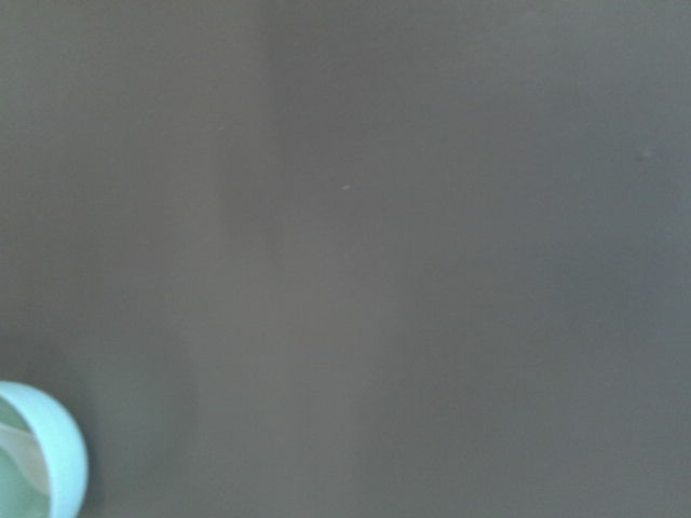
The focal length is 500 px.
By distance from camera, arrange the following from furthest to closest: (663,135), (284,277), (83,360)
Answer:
1. (83,360)
2. (284,277)
3. (663,135)

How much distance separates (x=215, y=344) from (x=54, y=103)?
21.6 centimetres

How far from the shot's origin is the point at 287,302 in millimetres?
319

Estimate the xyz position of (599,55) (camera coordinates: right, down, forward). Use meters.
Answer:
(0.138, -0.110, 0.271)

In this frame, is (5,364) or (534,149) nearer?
(534,149)

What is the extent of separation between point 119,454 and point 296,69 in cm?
29.2

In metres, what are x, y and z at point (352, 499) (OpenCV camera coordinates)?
(0.003, 0.150, 0.309)

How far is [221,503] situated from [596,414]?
0.791 ft

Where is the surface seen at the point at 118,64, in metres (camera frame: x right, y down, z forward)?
(-0.161, -0.136, 0.350)

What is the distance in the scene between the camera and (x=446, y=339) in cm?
29.4

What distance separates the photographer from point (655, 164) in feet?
0.868

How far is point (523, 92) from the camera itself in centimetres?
28.1

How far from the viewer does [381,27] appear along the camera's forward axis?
302mm

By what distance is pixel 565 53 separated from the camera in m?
0.276

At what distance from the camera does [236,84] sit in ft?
1.072

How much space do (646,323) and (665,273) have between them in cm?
2.8

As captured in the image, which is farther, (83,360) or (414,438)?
(83,360)

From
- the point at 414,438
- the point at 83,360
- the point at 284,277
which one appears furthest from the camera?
the point at 83,360

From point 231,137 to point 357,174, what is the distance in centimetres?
9.0

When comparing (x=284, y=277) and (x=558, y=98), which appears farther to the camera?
(x=284, y=277)

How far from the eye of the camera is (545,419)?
0.280 m

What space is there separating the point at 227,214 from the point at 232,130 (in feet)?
0.181

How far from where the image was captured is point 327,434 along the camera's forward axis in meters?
0.313
